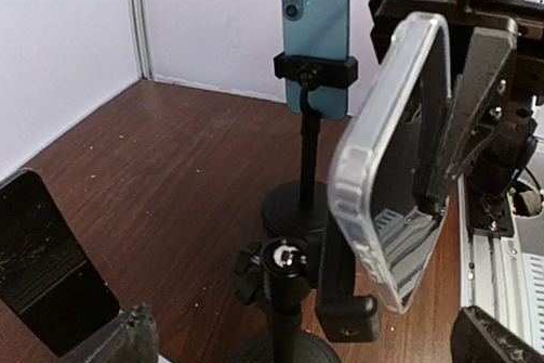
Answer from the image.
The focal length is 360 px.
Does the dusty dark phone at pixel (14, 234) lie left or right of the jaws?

For the dusty dark phone at pixel (14, 234), it's left.

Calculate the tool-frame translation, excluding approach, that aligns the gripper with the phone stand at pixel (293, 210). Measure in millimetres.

In the tool frame, pointing the fingers straight at the phone stand at pixel (293, 210) calls for a shift of 14 millimetres left and 177 millimetres down.

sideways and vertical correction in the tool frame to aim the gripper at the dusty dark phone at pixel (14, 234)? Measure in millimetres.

The alignment correction needed for the dusty dark phone at pixel (14, 234) in the gripper's own frame is 181 millimetres left and 37 millimetres down.

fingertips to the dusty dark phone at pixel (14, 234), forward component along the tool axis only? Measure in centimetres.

7.0 centimetres.

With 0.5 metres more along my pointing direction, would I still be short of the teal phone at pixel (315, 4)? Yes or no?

no

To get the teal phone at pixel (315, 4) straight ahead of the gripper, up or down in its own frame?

In the tool frame, pointing straight at the teal phone at pixel (315, 4) requires the gripper to move up.

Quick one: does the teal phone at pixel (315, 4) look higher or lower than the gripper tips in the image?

In the image, the teal phone at pixel (315, 4) appears higher than the gripper tips.

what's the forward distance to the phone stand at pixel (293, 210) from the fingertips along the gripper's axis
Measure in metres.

Around 0.316 metres forward.

